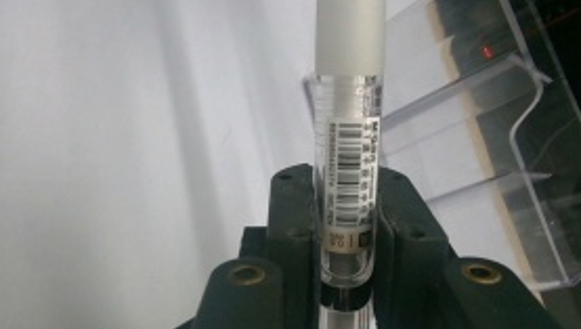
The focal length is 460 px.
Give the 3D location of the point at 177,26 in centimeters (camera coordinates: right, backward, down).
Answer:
(-4.7, -19.3, -5.8)

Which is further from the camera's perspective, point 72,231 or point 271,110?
point 271,110

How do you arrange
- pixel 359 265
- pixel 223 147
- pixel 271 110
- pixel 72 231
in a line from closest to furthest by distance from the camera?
pixel 359 265, pixel 72 231, pixel 223 147, pixel 271 110

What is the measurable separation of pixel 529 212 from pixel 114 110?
0.493ft

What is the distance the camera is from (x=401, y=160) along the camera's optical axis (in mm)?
200

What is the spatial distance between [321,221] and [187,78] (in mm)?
128

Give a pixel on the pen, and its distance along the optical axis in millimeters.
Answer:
[349,137], 70 millimeters

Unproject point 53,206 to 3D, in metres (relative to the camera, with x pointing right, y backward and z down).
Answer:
(-0.067, -0.129, 0.012)

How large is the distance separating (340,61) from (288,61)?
0.174 meters

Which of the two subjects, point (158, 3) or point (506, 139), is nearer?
point (506, 139)

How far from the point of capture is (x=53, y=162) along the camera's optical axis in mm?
134

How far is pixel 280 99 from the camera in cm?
22.1

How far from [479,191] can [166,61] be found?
132mm

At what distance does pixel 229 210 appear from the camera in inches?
6.86

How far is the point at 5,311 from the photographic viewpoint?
11.1 centimetres

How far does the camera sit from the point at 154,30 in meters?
0.183

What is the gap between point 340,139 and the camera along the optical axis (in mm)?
70

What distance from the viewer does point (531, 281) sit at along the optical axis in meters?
0.162
